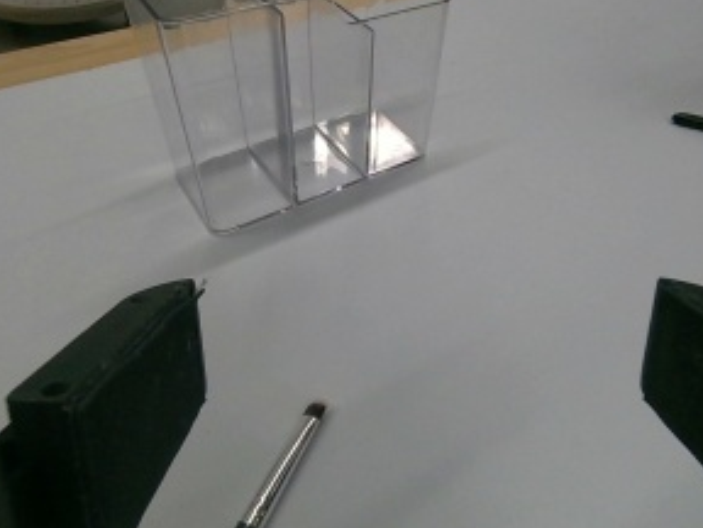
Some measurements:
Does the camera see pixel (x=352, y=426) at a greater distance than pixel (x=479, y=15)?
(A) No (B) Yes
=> A
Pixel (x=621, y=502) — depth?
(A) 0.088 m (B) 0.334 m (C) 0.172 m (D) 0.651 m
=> C
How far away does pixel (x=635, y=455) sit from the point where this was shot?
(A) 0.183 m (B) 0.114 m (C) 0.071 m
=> A
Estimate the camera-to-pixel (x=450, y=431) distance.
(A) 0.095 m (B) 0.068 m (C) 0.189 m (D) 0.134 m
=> C
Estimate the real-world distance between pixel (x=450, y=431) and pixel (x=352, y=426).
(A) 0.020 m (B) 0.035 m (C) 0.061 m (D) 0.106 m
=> B
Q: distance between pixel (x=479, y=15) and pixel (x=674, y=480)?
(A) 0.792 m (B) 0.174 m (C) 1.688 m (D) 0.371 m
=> D
